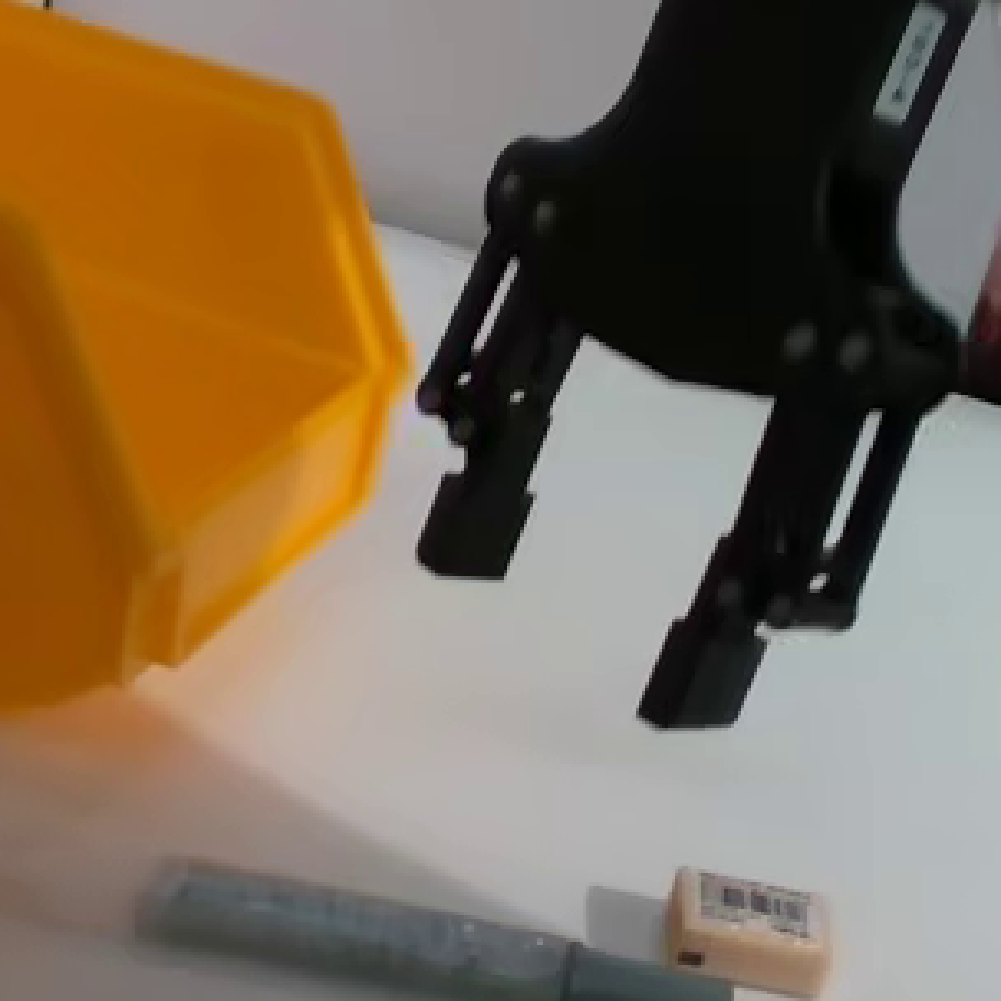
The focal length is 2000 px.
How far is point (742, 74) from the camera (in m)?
0.346
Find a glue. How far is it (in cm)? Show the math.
Position in the image: (429, 949)
Edge pixels: (427, 995), (444, 911)
Span in the image = sqrt((444 - 427)^2 + (995 - 911)^2) = 86 px
Physical span ≈ 1.6 cm
Distance = focal length * physical span / span in the image = 2000 * 1.6 / 86 = 37.2 cm
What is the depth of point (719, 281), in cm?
35.2
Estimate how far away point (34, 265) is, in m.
0.366
